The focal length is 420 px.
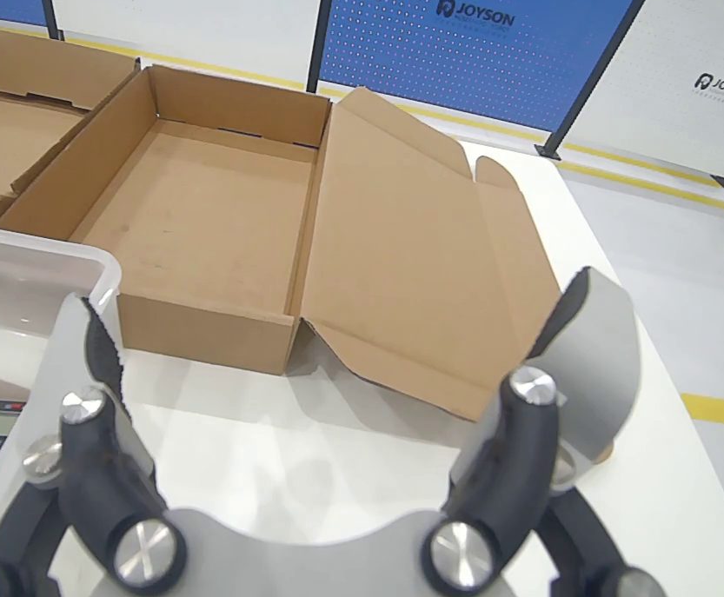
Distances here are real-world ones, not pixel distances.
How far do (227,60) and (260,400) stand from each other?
97.87 inches

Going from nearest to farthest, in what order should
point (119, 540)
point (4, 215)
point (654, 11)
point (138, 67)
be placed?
point (119, 540) → point (4, 215) → point (138, 67) → point (654, 11)

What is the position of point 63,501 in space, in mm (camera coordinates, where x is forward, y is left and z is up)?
(63, 49, -34)

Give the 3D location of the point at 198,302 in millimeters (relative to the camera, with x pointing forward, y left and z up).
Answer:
(251, 101, -3)

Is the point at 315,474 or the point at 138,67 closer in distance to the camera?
the point at 315,474

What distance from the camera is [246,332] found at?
265 mm

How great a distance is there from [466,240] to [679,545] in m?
0.282

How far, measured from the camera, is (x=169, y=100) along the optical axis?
1.477 ft

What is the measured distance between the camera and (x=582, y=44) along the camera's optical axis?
2.135m

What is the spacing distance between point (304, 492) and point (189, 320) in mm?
129

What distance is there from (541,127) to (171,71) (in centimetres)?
252.6

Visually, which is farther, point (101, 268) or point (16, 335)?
point (16, 335)

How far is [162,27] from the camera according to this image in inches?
81.22

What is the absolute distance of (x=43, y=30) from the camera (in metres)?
2.042

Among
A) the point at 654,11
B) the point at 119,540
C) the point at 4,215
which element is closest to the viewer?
the point at 119,540

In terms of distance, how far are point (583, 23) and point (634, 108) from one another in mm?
600

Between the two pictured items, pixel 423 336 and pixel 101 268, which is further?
pixel 423 336

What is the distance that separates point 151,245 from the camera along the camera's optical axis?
34.4 cm

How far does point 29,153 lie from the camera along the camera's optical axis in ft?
1.234

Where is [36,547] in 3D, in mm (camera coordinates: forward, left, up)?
(67, 57, -45)

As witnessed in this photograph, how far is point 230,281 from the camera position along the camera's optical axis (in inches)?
13.49

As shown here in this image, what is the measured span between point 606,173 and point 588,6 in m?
0.885

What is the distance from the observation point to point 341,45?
215.5 cm
